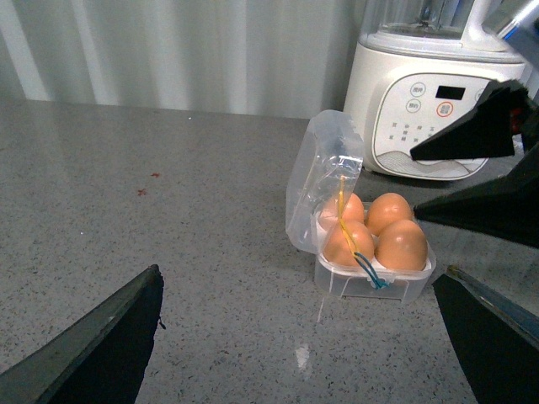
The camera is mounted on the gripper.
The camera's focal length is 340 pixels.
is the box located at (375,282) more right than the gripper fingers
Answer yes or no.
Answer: yes
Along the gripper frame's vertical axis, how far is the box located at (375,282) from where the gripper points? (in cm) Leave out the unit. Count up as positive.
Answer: -11.3
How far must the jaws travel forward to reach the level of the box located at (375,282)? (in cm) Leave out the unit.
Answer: 12.0
